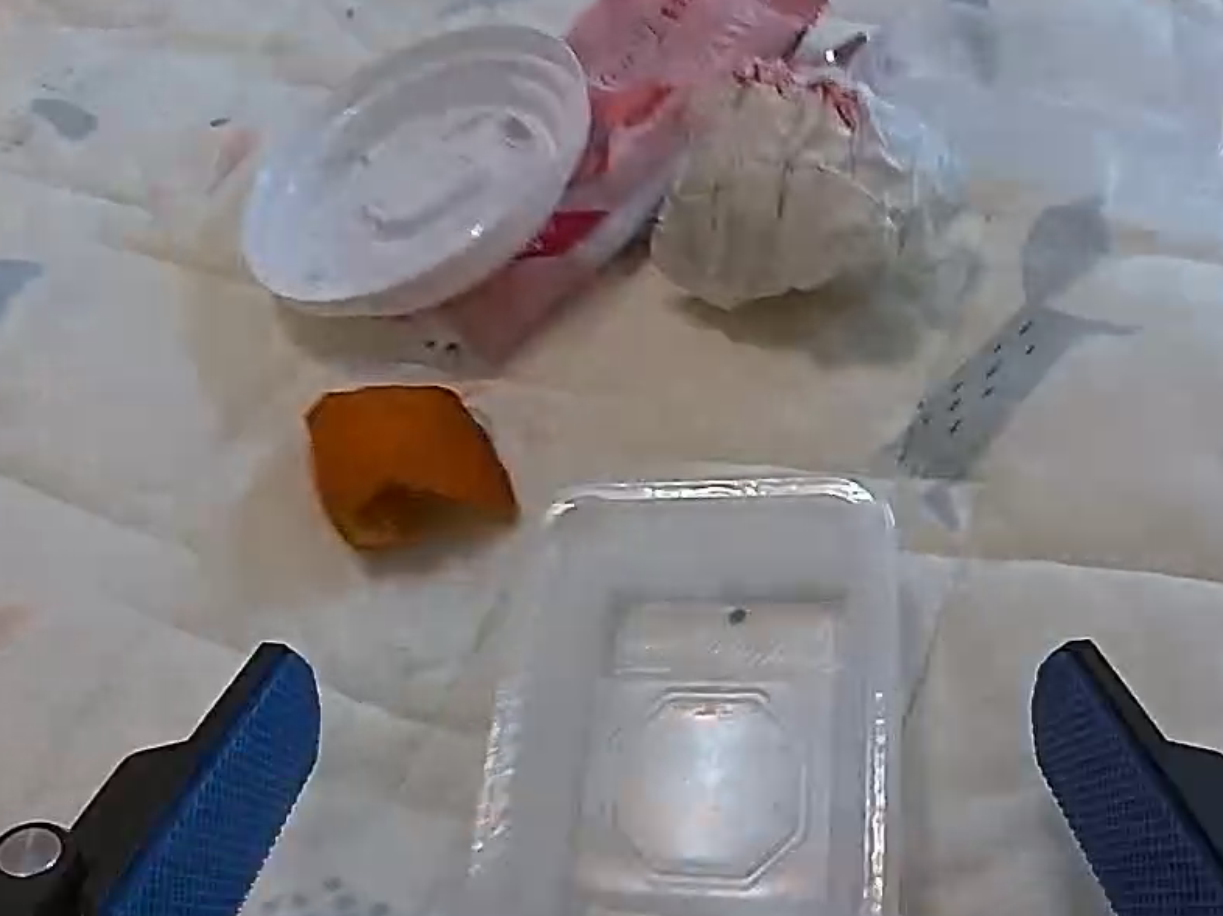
Point to a white plastic lid. Don't guess: give "missing" if it isn't shown.
(x=420, y=170)
Find the pink wrapper. Give the pixel, then the depth in m. Don't guess: give "missing" if it isn't shown.
(x=671, y=20), 0.24 meters
Do you see an orange peel anywhere? Return a boolean.
True
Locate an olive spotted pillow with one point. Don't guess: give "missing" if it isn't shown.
missing
